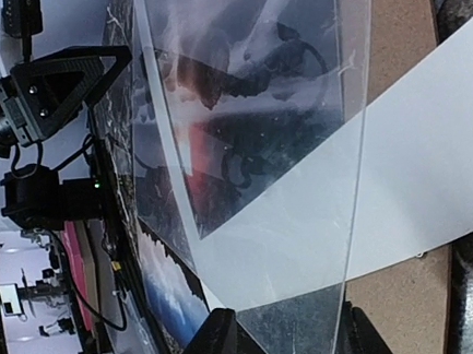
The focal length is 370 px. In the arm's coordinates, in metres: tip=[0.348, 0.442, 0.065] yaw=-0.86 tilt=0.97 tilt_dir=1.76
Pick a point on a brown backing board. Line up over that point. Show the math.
Brown backing board: at (405, 297)
Where the gripper would land: (382, 281)
Gap right in the image ≈ 0.010 m
Gap up in the image ≈ -0.003 m
Image right, in the arm's axes = (cos(yaw), sin(yaw)) = (cos(-0.86), sin(-0.86)) = (0.652, -0.758)
Image up, in the arm's axes = (-sin(yaw), cos(yaw)) = (0.758, 0.652)
Move = gap right * image right + gap up * image up = 0.010 * (0.652, -0.758) + (-0.003) * (0.758, 0.652) = (0.004, -0.010) m
Target = tip + move = (0.348, 0.442) + (0.004, -0.010) = (0.352, 0.432) m
Length of the move = sqrt(0.004^2 + (-0.010)^2) = 0.011 m
Lined up to begin with (within 0.02 m)? 0.011 < 0.02, so yes
